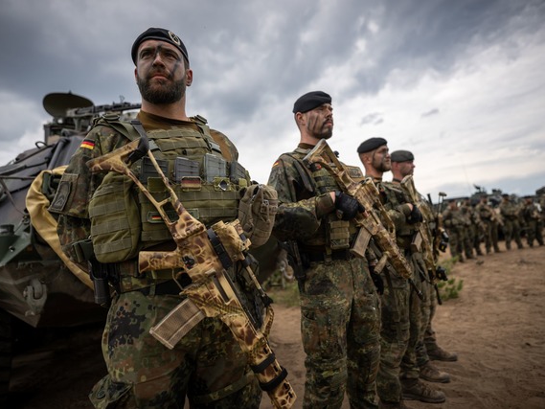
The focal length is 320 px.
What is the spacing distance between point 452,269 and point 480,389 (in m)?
7.89

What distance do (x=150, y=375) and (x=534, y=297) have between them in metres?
7.38

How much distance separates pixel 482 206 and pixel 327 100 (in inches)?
508

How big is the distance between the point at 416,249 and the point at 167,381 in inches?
123

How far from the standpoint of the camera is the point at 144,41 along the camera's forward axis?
1738mm

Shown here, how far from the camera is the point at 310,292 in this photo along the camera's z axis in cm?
237

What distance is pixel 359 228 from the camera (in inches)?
103

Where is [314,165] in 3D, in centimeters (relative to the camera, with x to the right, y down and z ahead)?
(35, -33, 267)

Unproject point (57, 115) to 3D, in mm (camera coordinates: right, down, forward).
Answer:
(-4147, -1724, 6420)

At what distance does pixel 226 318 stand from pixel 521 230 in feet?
52.7

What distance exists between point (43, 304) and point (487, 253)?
46.6 ft

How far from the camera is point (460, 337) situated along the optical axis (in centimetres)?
471

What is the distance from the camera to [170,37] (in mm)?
1746

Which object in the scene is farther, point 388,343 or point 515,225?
point 515,225

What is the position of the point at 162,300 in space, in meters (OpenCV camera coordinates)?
(-0.48, 0.42, 1.44)

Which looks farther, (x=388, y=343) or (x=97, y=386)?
(x=388, y=343)

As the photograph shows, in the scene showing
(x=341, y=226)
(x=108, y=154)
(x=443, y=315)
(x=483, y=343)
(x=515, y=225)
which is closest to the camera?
(x=108, y=154)

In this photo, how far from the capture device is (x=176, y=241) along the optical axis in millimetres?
1372

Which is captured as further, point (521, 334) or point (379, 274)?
point (521, 334)

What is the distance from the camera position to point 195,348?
57.0 inches

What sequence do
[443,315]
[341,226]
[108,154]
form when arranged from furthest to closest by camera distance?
1. [443,315]
2. [341,226]
3. [108,154]

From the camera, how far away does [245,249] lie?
1.48 metres

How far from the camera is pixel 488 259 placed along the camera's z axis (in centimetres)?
1116
